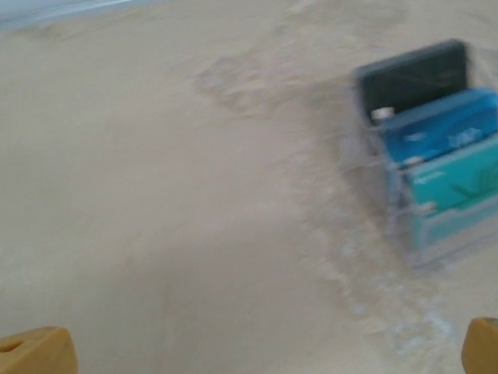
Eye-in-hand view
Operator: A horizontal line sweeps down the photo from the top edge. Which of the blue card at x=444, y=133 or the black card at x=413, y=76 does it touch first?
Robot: the black card
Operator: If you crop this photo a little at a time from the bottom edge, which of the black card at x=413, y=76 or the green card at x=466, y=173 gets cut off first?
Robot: the green card
